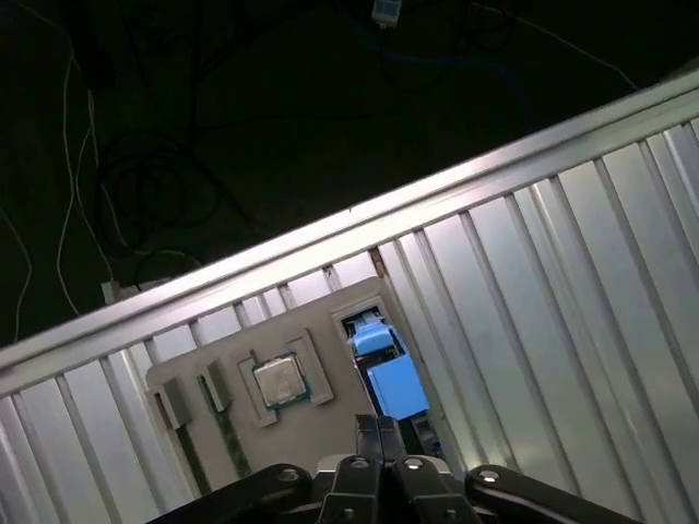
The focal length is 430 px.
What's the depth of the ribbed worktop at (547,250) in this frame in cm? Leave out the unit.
35.3
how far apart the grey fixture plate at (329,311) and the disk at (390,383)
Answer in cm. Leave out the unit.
15.8
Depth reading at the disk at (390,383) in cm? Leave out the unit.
19.3
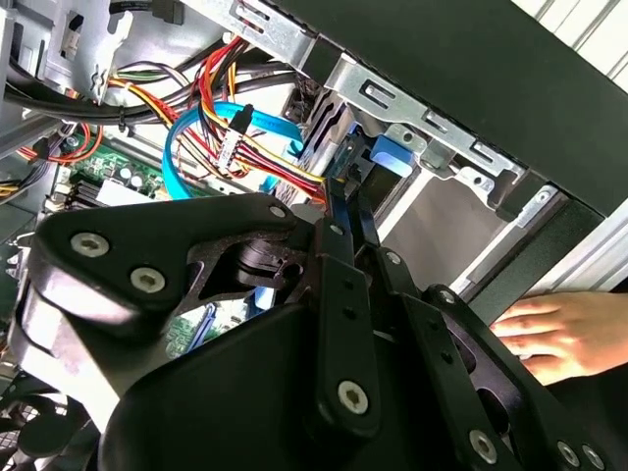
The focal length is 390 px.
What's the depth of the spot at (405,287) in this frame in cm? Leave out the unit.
11.6
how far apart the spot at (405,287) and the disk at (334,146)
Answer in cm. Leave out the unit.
7.1
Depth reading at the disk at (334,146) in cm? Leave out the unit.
16.0
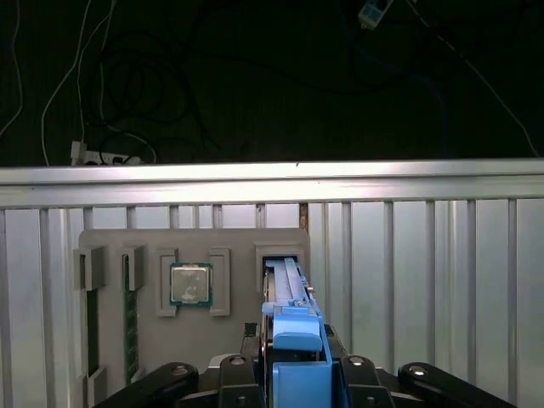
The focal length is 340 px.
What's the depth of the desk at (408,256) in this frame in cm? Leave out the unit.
31.8
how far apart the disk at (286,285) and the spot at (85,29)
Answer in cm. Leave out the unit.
130.8
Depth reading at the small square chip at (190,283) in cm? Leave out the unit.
29.2
